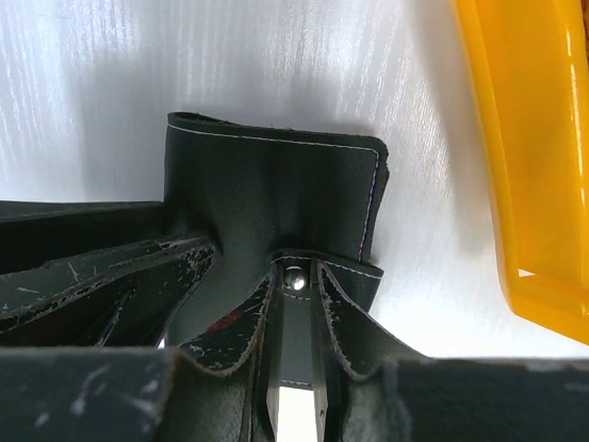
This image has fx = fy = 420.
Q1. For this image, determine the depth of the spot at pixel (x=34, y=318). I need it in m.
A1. Around 0.095 m.

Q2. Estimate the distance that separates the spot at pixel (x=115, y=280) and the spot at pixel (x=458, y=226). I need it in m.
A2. Somewhere around 0.116 m.

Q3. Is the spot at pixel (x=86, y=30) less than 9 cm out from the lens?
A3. no

